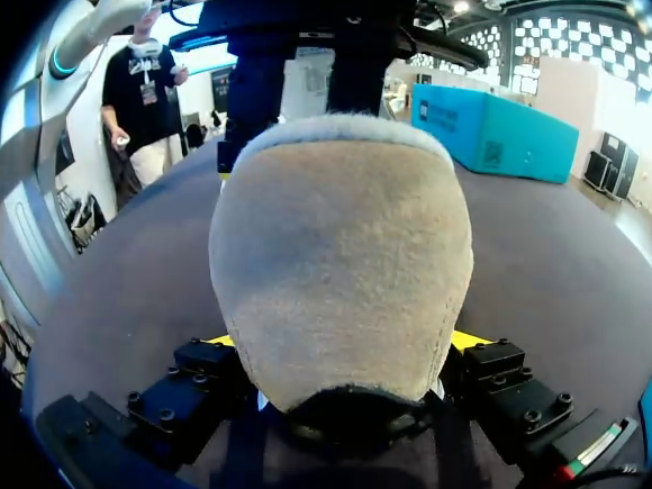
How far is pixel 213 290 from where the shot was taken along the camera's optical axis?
167 millimetres

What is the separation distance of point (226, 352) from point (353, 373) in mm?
47

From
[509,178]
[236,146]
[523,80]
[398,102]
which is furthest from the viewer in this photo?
[523,80]

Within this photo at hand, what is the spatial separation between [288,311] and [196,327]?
0.417 feet

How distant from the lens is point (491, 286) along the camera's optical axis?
14.8cm

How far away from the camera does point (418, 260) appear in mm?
49

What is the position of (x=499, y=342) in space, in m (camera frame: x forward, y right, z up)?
(0.066, 0.065, -0.038)

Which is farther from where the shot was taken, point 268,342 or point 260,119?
point 260,119

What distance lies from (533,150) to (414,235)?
0.462 m

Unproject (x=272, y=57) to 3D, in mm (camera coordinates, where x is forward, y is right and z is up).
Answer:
(73, -24, 76)

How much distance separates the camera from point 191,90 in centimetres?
296.5

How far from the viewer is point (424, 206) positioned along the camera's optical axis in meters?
0.047

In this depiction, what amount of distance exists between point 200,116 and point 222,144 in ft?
14.829

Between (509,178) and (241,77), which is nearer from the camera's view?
(241,77)

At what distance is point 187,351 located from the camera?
2.68 inches

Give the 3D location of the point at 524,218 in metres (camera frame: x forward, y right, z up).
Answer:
(0.217, 0.245, 0.033)

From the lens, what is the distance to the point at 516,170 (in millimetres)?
314

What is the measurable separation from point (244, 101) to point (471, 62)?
3.85 inches

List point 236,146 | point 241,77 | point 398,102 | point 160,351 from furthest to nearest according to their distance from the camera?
point 398,102 > point 160,351 > point 236,146 > point 241,77

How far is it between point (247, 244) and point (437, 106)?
1.743 ft

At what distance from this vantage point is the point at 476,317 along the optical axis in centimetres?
12.9

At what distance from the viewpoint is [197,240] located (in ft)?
0.729

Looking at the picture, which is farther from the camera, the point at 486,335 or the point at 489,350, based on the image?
the point at 486,335
